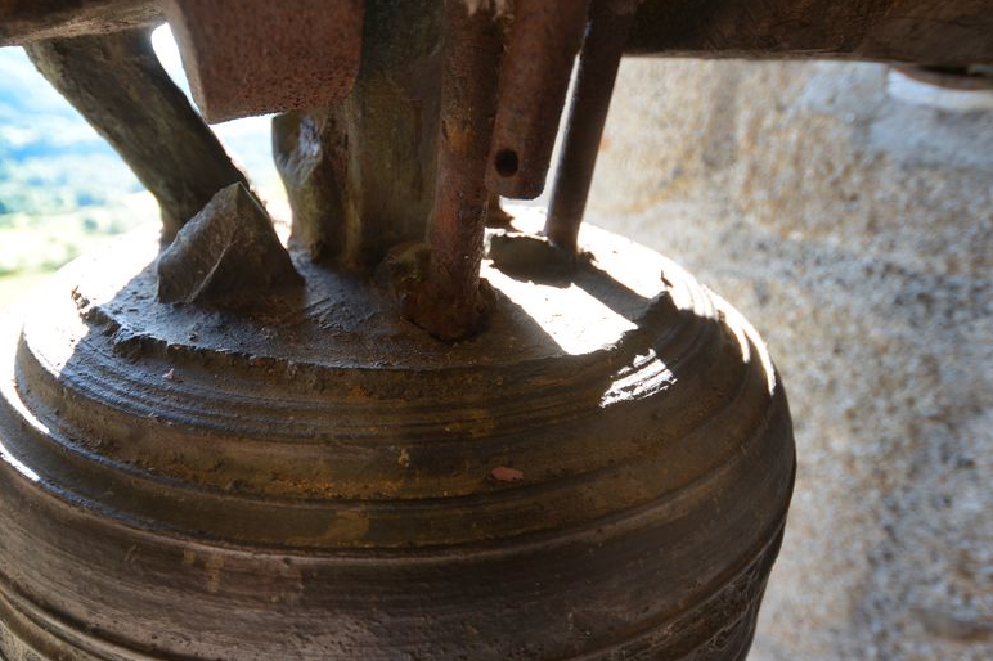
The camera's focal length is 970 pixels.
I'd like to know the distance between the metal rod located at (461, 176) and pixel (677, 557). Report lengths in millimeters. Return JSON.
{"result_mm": 199}
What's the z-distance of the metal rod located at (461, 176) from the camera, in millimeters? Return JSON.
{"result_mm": 444}
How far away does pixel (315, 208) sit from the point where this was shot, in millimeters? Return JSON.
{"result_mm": 525}
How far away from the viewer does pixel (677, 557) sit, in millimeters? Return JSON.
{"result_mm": 443}
